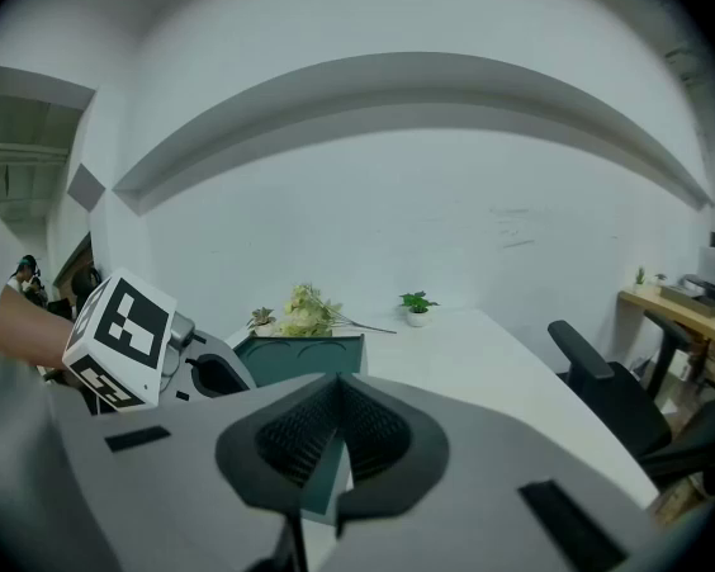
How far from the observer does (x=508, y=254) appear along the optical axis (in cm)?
51.9

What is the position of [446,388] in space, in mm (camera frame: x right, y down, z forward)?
(150, 171, 287)

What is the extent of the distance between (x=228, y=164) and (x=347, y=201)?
46.5 cm

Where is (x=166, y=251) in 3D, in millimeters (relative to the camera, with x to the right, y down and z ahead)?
(-873, -154, 638)

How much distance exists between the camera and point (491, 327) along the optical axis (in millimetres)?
449

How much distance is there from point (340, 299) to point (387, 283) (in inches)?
6.13

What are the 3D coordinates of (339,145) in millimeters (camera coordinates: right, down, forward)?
(-49, -418, 490)

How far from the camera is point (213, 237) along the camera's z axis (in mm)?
597

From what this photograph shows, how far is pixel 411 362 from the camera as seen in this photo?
37.1 cm

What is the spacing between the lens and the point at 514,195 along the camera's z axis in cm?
47.3

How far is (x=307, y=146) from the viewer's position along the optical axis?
496mm

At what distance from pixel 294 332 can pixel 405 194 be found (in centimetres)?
48.6

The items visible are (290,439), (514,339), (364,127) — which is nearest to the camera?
(290,439)

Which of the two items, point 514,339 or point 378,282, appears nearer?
point 514,339

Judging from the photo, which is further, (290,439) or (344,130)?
(344,130)

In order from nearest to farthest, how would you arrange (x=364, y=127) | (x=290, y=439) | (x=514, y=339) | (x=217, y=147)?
1. (x=290, y=439)
2. (x=514, y=339)
3. (x=364, y=127)
4. (x=217, y=147)

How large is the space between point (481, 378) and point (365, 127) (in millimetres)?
680

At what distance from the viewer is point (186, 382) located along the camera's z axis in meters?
0.129

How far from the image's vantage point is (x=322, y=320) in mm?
510

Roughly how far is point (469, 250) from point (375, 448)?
0.591 m

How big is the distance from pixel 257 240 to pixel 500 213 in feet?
2.544

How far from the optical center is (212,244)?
0.604 m
